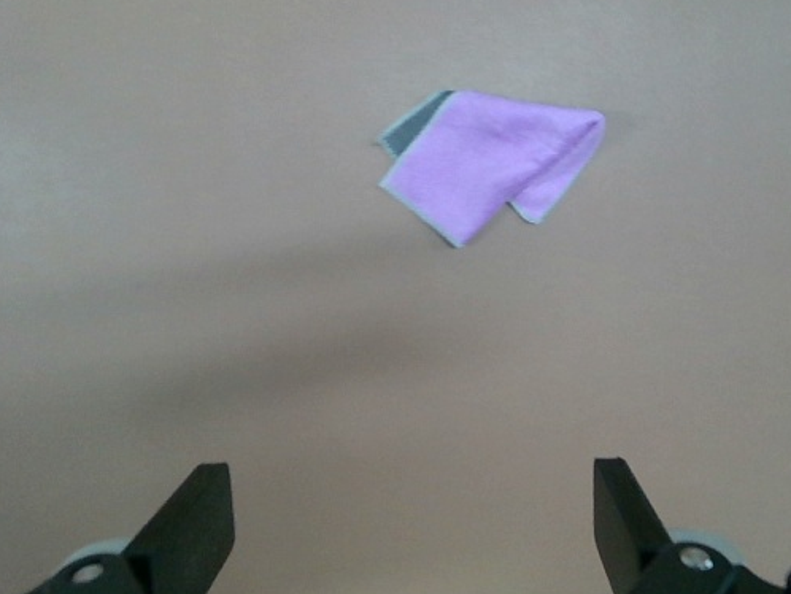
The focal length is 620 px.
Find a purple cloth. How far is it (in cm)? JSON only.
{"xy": [490, 151], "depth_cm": 58.1}
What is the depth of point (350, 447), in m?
0.615
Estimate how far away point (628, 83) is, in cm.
58.5
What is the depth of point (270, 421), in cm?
60.7
